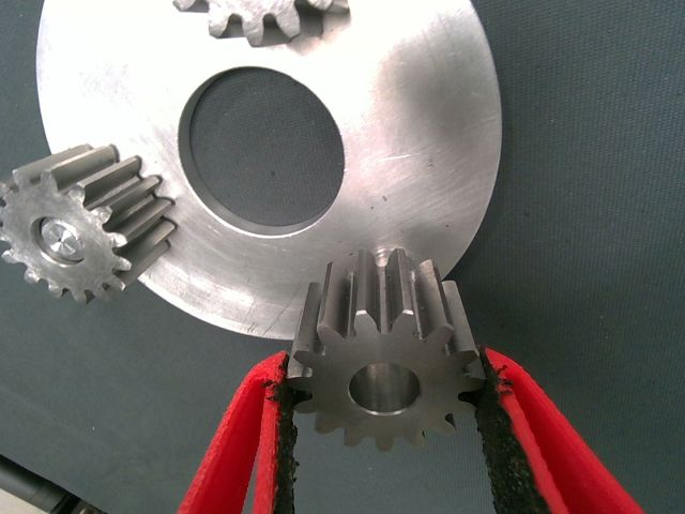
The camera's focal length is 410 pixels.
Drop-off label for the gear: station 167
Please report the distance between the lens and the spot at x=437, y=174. 0.117 meters.
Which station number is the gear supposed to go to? The gear should go to station 167.
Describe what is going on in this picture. A gripper with red fingers and dark, worn padding is holding a toothed metal part by its sides. Behind it, a flat silver ring lies on a dark surface with another gear on its left edge and part of a third at the top of the view.
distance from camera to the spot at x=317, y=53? 0.106 meters.
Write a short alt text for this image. Red gripper fingers hold a metal gear over a silver ring-shaped plate on a dark surface.
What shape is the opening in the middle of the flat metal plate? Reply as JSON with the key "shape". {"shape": "circle"}
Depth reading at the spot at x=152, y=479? 0.222 meters.
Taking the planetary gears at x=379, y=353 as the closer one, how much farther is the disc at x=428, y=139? 0.030 meters.
